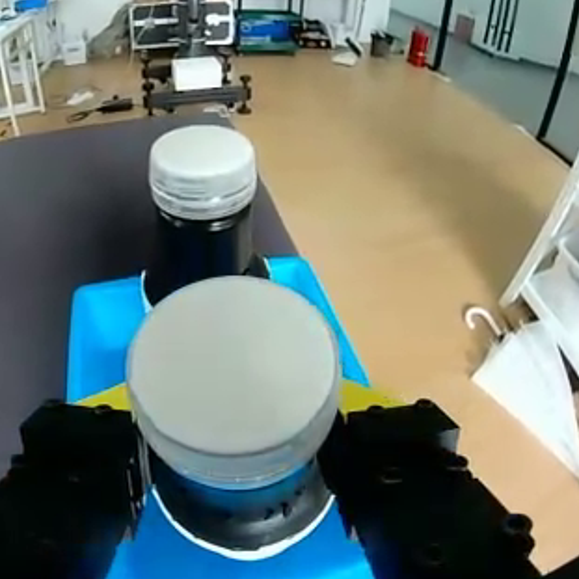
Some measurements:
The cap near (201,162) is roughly 38 mm across.
